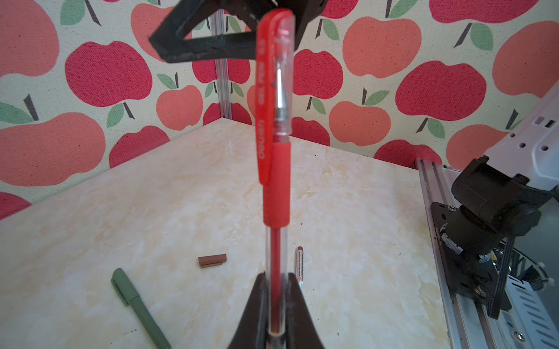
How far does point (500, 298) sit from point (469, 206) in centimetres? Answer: 11.7 cm
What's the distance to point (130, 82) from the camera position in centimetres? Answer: 52.8 cm
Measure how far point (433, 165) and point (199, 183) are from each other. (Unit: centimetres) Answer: 66.4 cm
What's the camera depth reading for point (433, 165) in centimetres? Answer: 58.3 cm
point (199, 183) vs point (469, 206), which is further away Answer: Point (199, 183)
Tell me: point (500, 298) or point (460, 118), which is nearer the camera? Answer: Point (500, 298)
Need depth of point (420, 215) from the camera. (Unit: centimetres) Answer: 41.4 cm
